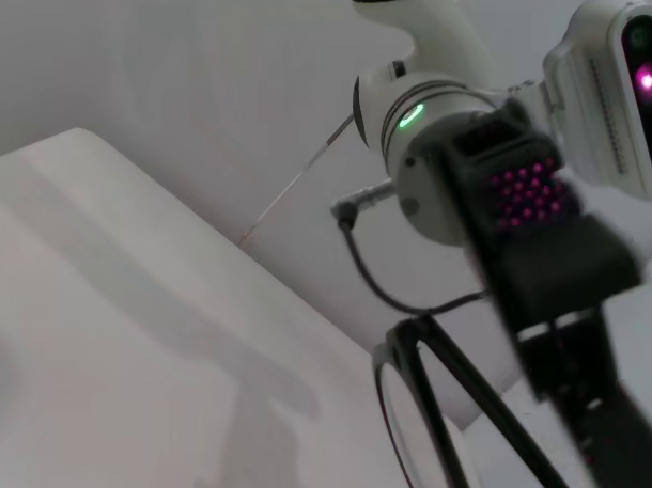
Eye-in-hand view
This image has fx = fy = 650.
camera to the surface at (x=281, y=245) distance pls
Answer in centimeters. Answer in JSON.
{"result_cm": 86.5}
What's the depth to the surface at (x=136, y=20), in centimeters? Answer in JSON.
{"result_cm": 74.2}
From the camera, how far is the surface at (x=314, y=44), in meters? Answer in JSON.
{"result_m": 0.751}
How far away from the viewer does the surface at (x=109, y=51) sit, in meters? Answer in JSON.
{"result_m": 0.757}
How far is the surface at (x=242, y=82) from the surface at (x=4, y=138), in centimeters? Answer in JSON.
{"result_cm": 30.6}
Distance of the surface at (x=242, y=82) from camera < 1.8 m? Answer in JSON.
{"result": true}
